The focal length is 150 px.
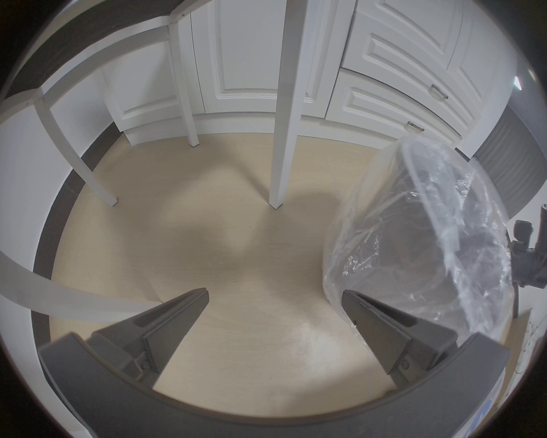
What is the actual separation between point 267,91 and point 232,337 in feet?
1.991

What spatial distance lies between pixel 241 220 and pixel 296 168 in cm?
22.1

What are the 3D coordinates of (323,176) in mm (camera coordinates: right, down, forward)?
(146, -127, 408)

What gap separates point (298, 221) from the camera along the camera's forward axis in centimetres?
32.9

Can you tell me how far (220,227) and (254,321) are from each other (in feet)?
0.651

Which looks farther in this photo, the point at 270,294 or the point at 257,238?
the point at 257,238

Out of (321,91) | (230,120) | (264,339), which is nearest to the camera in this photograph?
(264,339)

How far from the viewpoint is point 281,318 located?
232 mm

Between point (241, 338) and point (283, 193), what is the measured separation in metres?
0.284

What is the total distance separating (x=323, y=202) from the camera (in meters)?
0.361

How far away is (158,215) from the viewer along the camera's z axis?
1.016ft

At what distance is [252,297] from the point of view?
24.6cm

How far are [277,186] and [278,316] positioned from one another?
23.8 centimetres

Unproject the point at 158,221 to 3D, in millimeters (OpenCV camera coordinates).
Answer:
(-276, 4, 302)

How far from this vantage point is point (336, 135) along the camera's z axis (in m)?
0.493

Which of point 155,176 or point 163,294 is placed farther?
point 155,176

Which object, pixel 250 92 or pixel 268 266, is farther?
pixel 250 92

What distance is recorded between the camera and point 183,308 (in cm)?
6.4

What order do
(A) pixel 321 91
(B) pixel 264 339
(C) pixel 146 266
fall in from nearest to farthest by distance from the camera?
(B) pixel 264 339 → (C) pixel 146 266 → (A) pixel 321 91

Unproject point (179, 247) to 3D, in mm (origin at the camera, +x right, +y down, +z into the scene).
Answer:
(-199, 58, 278)

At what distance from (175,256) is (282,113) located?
31.8 centimetres

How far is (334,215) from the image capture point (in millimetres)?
345

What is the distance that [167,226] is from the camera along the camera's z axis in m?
0.297
